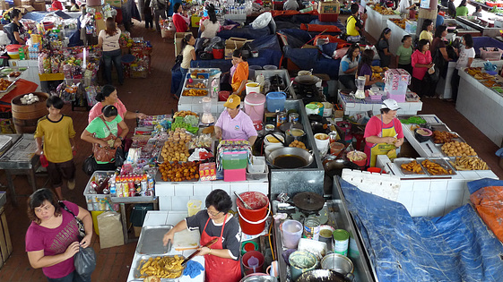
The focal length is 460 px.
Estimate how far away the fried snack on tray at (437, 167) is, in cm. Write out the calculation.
Endpoints: (421, 161), (453, 174)
True size ≈ 42.7 cm
Size in the image = √((453 − 421)² + (174 − 161)²) = 35 px
Depth = focal length × true size ÷ size in the image = 460 × 42.7 ÷ 35 = 561.2 cm
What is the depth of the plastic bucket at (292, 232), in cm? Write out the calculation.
Endpoints: (291, 219), (291, 249)
True size ≈ 30.2 cm
Size in the image = 249 − 219 = 30 px
Depth = focal length × true size ÷ size in the image = 460 × 30.2 ÷ 30 = 463.1 cm
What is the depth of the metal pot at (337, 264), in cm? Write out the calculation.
Endpoints: (321, 259), (354, 269)
True size ≈ 32.5 cm
Size in the image = √((354 − 321)² + (269 − 259)²) = 34 px
Depth = focal length × true size ÷ size in the image = 460 × 32.5 ÷ 34 = 439.7 cm
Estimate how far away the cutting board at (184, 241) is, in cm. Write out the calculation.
Endpoints: (173, 240), (199, 240)
True size ≈ 25.4 cm
Size in the image = 199 − 173 = 26 px
Depth = focal length × true size ÷ size in the image = 460 × 25.4 ÷ 26 = 449.4 cm
